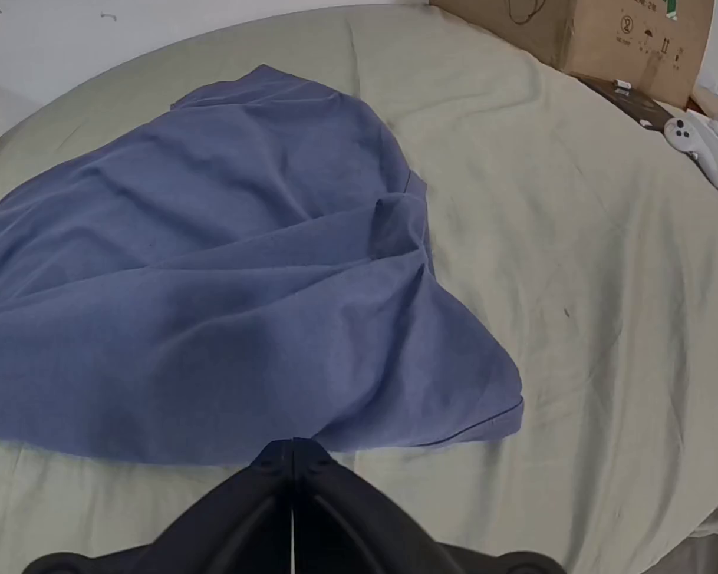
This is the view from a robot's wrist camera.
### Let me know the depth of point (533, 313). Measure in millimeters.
194 millimeters.

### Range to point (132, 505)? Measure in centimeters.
12.7 centimeters.

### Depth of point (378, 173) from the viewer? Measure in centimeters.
25.3 centimeters.

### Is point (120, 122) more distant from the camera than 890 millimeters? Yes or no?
No.

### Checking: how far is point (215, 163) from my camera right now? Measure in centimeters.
25.2 centimeters.

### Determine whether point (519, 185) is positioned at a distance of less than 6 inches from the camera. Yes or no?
No.

